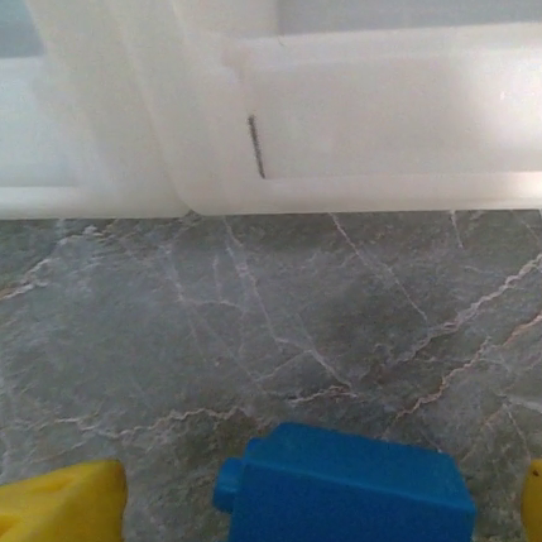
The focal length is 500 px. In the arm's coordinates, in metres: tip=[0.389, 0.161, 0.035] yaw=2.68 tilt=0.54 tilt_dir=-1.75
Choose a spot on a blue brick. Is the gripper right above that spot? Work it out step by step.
Blue brick: pixel (344, 512)
Going straight down, the gripper lands at: (325, 484)
Error right in the picture ≈ 0.005 m
Error up in the picture ≈ 0.000 m
Picture right, in the arm's axes = (cos(yaw), sin(yaw)) = (cos(2.68), sin(2.68)) = (-0.895, 0.445)
Picture up, in the arm's axes = (-sin(yaw), cos(yaw)) = (-0.445, -0.895)
Move = error right × picture right + error up × picture up = 0.005 × (-0.895, 0.445) + 0.000 × (-0.445, -0.895) = (-0.004, 0.002) m
New position = tip + move = (0.389, 0.161) + (-0.004, 0.002) = (0.385, 0.163) m
Distance to move = √((-0.004)² + 0.002²) = 0.004 m
Lined up (within 0.02 m)? 0.004 < 0.02, so yes
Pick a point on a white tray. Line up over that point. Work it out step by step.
White tray: pixel (445, 126)
Going straight down, the gripper lands at: (325, 484)
Error right in the picture ≈ 0.021 m
Error up in the picture ≈ 0.059 m
Picture right, in the arm's axes = (cos(yaw), sin(yaw)) = (cos(2.68), sin(2.68)) = (-0.895, 0.445)
Picture up, in the arm's axes = (-sin(yaw), cos(yaw)) = (-0.445, -0.895)
Move = error right × picture right + error up × picture up = 0.021 × (-0.895, 0.445) + 0.059 × (-0.445, -0.895) = (-0.045, -0.043) m
New position = tip + move = (0.389, 0.161) + (-0.045, -0.043) = (0.344, 0.118) m
Distance to move = √((-0.045)² + (-0.043)²) = 0.062 m
Already lined up (within 0.02 m)? 0.062 ≥ 0.02, so no
